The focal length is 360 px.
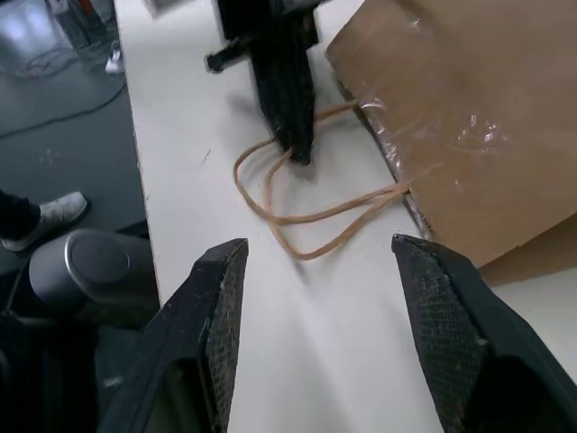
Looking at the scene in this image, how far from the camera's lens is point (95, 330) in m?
0.350

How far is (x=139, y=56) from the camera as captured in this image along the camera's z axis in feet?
1.019

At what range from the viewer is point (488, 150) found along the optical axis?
16.1cm

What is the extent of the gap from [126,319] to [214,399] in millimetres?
339

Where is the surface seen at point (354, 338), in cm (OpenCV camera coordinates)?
(3.2, 5.6, 16.5)

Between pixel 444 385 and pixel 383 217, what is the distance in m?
0.134

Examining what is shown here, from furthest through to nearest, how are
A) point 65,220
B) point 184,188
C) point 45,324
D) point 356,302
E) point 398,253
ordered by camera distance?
1. point 65,220
2. point 45,324
3. point 184,188
4. point 356,302
5. point 398,253

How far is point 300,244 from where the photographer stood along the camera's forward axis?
195 mm

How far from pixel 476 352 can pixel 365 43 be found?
0.734ft

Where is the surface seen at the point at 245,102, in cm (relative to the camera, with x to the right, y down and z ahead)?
(-2.9, -8.6, 26.0)

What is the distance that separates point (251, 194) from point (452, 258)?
0.153 meters

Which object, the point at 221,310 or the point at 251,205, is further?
the point at 251,205

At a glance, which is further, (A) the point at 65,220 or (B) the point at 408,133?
(A) the point at 65,220

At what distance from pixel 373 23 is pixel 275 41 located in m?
0.080

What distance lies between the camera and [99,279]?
0.335 m

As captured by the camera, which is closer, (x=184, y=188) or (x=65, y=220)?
(x=184, y=188)

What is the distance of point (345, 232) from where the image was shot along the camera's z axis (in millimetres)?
196

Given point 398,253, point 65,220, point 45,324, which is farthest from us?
point 65,220

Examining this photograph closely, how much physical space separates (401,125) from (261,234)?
104mm

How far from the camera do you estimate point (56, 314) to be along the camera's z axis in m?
0.326

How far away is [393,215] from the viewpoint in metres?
0.198

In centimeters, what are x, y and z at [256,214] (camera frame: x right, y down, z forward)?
(-1.7, -0.3, 20.9)

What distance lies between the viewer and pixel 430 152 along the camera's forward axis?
0.623ft
